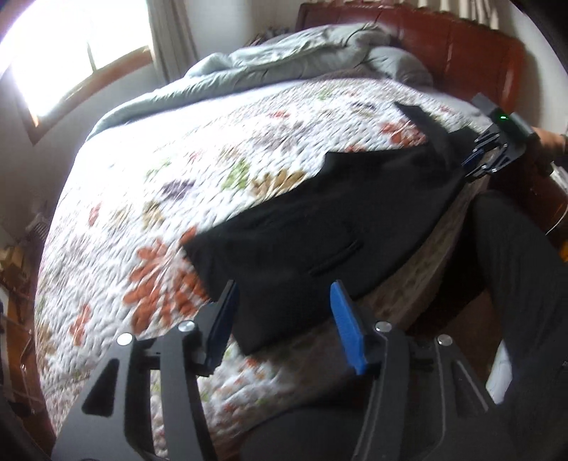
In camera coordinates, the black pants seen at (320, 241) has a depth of 274 mm.
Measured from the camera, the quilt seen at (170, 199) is 386 mm away.
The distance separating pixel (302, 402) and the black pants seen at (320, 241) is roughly 194 mm.
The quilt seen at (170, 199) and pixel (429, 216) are 465 mm apart.
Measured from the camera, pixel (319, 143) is 453 mm away.
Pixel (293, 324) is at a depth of 196 mm.
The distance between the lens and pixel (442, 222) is 299 mm.
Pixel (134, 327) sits 219 mm from the camera.
